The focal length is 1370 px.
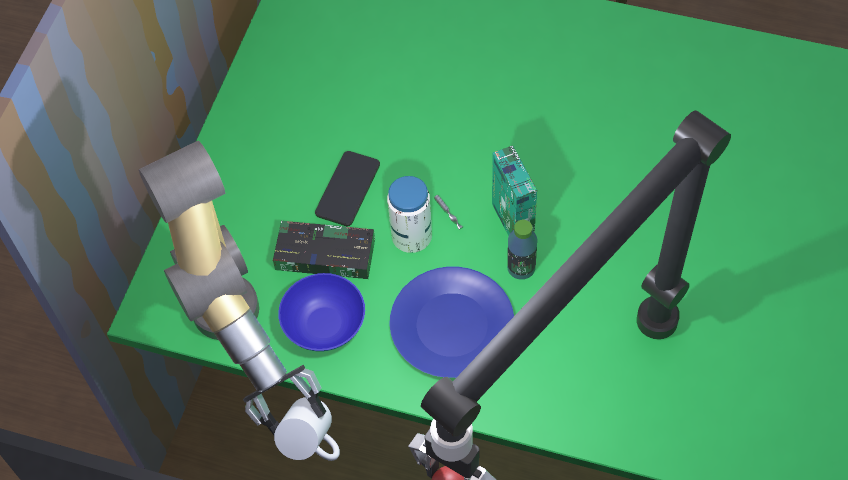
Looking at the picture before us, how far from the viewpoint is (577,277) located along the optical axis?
1798 mm

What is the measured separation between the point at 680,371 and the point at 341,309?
1.914ft

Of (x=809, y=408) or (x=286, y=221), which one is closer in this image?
(x=809, y=408)

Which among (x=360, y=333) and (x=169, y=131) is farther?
(x=169, y=131)

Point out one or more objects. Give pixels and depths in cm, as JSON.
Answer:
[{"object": "jar", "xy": [409, 214], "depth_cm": 231.1}, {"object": "phone", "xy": [347, 188], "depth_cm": 248.9}]

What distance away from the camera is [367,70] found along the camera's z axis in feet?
8.639

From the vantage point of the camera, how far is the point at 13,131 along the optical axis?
2.041 metres

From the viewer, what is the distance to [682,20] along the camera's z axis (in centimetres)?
266.6

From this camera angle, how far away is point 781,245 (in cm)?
240.4

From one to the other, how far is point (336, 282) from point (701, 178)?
713 mm

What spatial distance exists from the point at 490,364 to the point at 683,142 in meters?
0.403

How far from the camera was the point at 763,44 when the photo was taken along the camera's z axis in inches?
103.51

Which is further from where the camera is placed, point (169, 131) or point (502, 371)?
point (169, 131)

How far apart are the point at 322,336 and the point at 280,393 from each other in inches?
32.25

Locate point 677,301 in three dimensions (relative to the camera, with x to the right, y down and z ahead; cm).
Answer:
(41.1, 10.0, 222.8)

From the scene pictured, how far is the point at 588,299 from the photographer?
7.759 feet

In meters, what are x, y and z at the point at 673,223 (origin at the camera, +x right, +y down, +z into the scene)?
(0.370, -0.024, 2.036)

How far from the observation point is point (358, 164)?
2.514m
